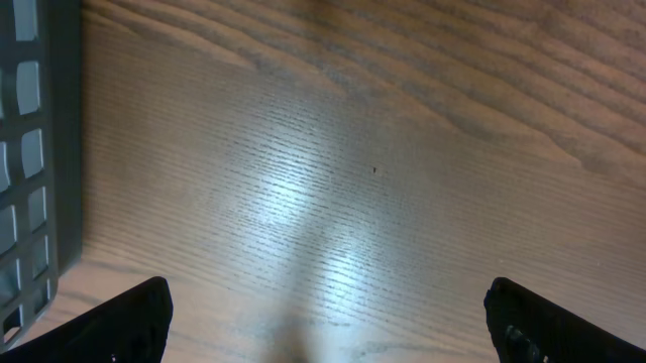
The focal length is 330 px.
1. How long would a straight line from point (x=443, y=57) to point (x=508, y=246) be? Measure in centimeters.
14.5
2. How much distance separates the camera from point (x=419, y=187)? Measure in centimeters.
22.7
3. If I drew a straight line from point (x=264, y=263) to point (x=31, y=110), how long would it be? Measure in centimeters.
17.3
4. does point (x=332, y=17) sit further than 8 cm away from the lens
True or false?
True.
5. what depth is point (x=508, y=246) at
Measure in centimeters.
24.0
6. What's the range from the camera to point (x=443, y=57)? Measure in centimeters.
19.5
